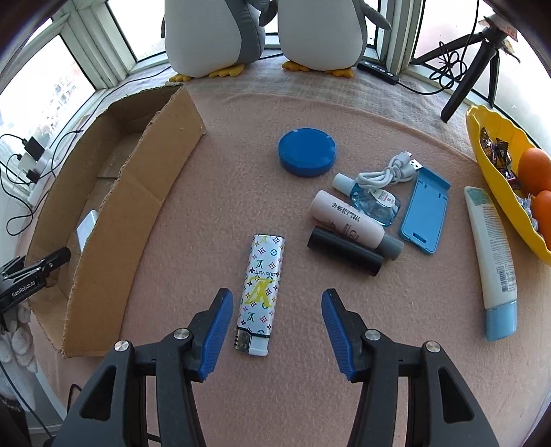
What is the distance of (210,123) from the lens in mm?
209

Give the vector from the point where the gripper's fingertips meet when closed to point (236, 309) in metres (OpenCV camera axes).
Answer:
(-0.029, 0.013, 0.011)

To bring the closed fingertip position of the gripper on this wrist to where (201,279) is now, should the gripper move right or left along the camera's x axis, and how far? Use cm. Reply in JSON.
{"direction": "left", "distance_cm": 5.7}

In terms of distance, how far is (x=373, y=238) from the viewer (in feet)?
0.428

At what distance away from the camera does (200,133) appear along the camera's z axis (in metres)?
0.193

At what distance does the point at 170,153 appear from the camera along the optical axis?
0.521ft

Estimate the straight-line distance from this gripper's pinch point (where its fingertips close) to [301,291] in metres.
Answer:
0.019

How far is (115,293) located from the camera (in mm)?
130

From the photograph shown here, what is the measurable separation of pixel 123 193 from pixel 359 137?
20.9 cm

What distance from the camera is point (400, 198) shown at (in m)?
0.154

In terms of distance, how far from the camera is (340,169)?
0.553ft

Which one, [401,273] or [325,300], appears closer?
[325,300]

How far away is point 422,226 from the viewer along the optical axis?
0.459 feet

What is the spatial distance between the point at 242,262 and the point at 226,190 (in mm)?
64

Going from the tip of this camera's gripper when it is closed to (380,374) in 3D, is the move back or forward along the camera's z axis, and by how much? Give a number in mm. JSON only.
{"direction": "back", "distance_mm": 76}

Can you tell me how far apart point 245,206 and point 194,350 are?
11.9cm

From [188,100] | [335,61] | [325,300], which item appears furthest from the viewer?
[335,61]

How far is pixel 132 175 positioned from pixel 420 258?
0.225m

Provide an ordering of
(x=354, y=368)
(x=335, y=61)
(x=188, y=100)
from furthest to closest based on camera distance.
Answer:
(x=335, y=61) → (x=188, y=100) → (x=354, y=368)

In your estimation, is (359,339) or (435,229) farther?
(435,229)

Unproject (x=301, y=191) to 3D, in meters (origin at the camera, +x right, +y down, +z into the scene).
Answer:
(0.020, -0.038, 0.165)

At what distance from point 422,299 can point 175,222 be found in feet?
0.683

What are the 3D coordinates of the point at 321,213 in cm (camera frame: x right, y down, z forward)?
(3.0, -1.7, 14.0)

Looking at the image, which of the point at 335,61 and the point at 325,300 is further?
the point at 335,61

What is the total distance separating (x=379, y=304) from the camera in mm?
130

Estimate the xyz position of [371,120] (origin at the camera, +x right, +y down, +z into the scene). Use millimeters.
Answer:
(101, -127, 187)

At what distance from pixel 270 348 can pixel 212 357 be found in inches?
2.61
